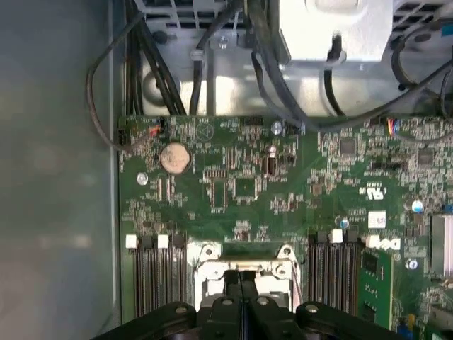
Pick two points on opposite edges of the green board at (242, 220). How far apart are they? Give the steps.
Physical size: about 22.4 cm
Endpoints: (121, 217), (430, 225)
Size in pixels = sqrt((430 - 121)^2 + (225 - 217)^2) = 309 px
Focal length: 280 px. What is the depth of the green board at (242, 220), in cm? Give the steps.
Distance from the camera = focal length * physical size / size in pixels = 280 * 22.4 / 309 = 20.3 cm
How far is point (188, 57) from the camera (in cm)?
21.2
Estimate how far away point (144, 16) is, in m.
0.183
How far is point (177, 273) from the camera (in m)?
0.197
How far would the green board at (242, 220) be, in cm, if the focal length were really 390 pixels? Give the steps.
Distance from the camera = focal length * physical size / size in pixels = 390 * 22.4 / 309 = 28.3 cm
